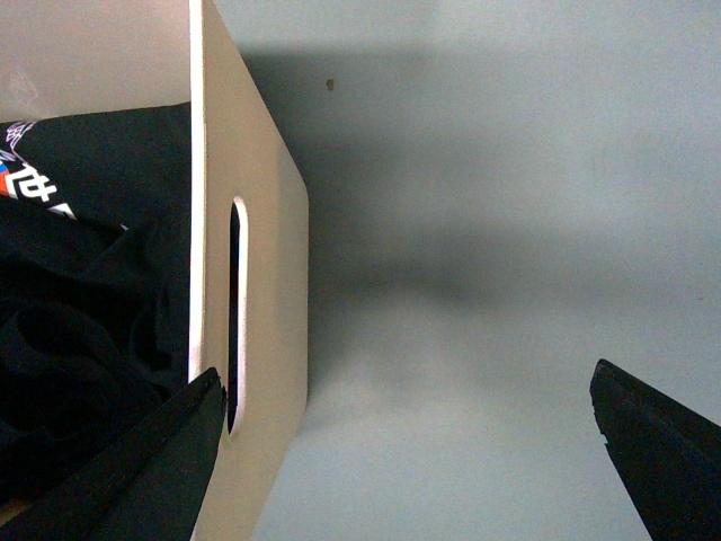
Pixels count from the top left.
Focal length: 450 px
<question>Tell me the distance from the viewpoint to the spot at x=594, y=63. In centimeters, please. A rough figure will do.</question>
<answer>33 cm, roughly.</answer>
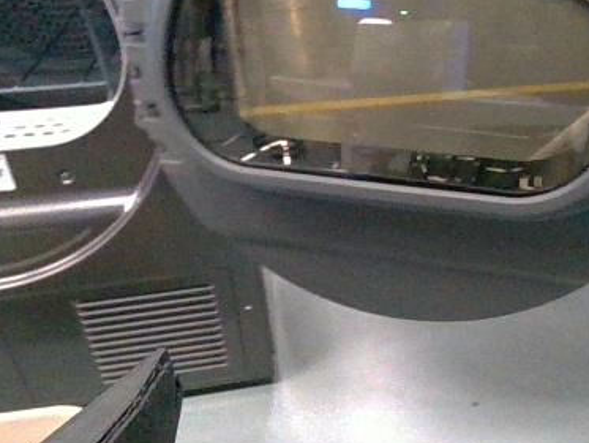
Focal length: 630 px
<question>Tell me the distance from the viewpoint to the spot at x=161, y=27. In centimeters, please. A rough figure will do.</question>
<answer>46 cm, roughly.</answer>
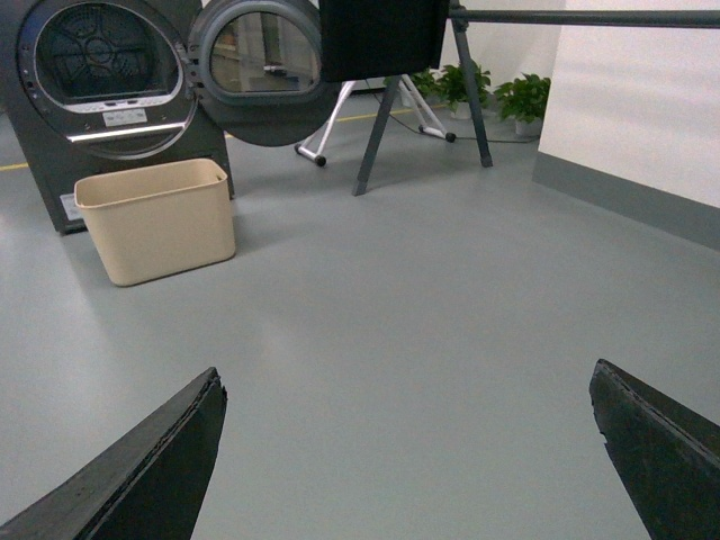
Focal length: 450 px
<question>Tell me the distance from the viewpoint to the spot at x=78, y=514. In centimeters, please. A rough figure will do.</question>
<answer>6 cm, roughly.</answer>
